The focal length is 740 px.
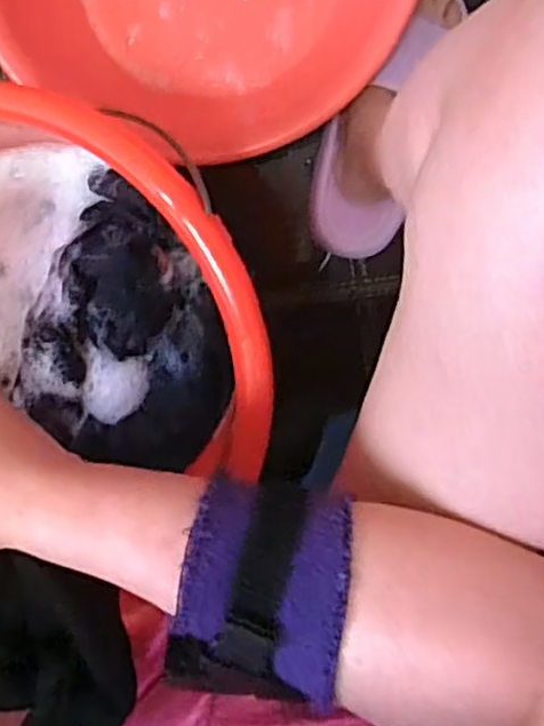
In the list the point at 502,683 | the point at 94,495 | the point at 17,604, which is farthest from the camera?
the point at 17,604

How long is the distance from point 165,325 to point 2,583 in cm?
25.6

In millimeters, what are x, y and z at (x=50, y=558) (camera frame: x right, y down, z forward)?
(-94, 81, 319)

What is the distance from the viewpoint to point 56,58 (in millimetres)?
615

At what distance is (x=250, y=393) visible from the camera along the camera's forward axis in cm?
43.1

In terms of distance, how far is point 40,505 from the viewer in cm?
31.6

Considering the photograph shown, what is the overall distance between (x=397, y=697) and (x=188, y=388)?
31.0cm

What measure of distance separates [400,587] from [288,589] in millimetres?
43

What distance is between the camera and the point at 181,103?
0.667 m

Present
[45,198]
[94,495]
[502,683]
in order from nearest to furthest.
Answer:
[502,683] → [94,495] → [45,198]

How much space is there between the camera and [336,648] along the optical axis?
0.297 meters

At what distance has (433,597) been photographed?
0.290m

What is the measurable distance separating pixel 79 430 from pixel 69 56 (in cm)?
33.0

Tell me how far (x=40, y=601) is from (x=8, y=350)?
0.286 m

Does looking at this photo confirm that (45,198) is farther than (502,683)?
Yes

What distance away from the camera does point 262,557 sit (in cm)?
30.7

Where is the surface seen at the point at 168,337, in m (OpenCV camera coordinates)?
(-0.080, -0.020, 0.560)

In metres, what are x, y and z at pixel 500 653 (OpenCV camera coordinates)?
(0.078, 0.099, 0.278)

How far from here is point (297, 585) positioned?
0.992 ft

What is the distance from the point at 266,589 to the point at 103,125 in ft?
0.875

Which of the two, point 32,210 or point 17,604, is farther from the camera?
point 32,210

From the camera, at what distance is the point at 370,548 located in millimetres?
303
